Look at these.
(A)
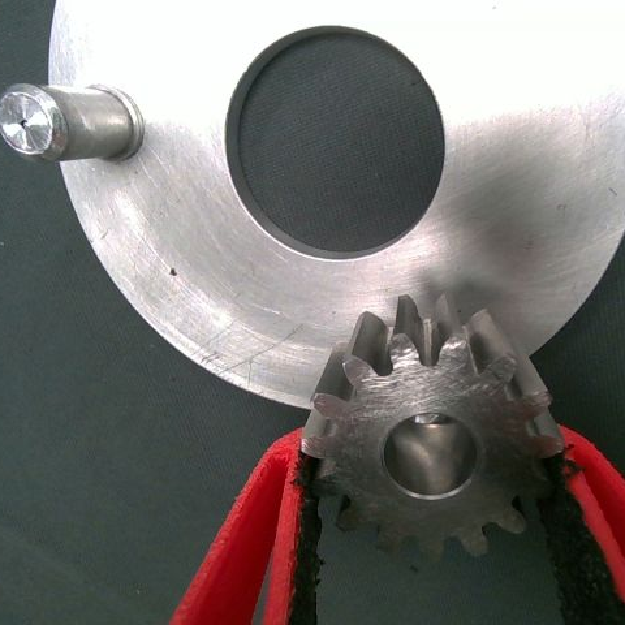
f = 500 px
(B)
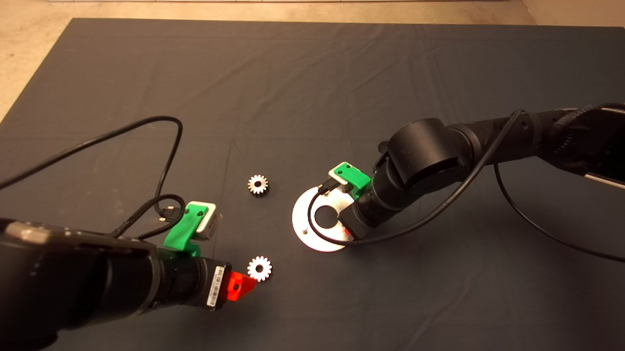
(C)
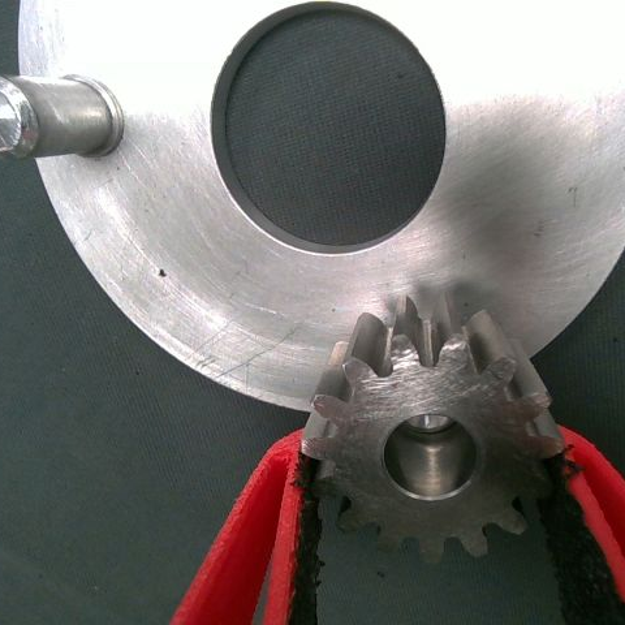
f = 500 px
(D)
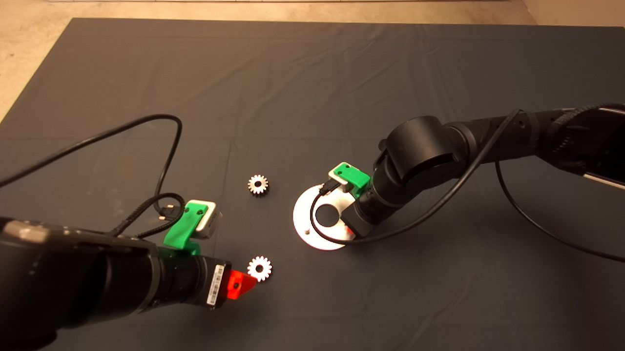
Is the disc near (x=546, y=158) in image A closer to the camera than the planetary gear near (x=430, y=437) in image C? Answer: nope
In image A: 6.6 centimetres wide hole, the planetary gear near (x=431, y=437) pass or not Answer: yep
